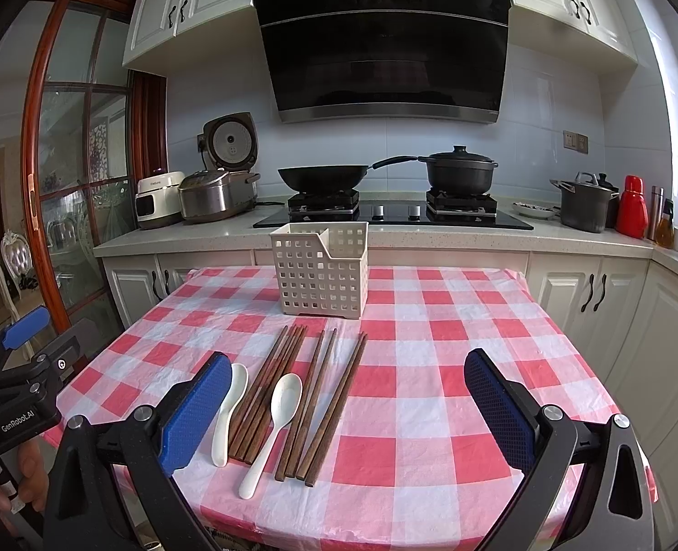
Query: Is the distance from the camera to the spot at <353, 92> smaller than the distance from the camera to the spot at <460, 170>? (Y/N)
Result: N
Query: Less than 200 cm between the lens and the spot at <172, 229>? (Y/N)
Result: Y
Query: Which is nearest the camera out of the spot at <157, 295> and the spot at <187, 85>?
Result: The spot at <157, 295> sits closer.
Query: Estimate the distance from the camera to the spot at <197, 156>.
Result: About 123.3 cm.
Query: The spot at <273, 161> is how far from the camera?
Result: The depth is 119.6 cm.
